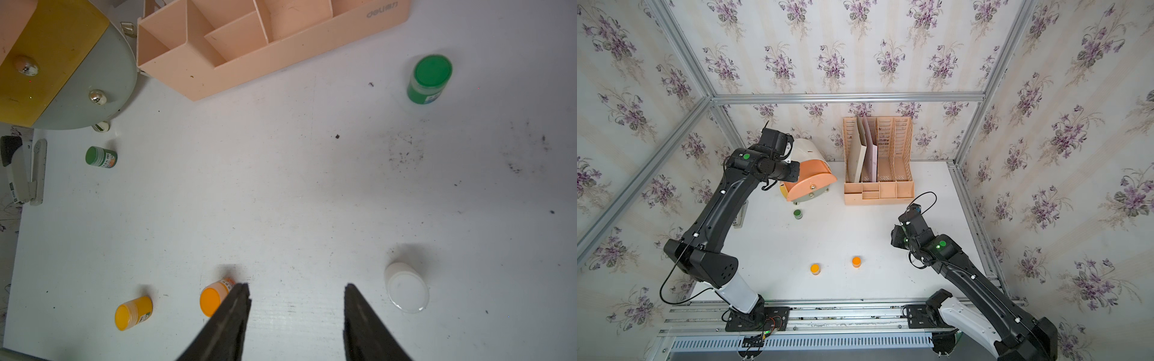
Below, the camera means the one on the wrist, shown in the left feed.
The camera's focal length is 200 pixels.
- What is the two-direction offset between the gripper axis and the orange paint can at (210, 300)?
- left 97 mm, then down 141 mm
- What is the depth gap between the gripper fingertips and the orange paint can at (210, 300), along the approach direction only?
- ~93 mm
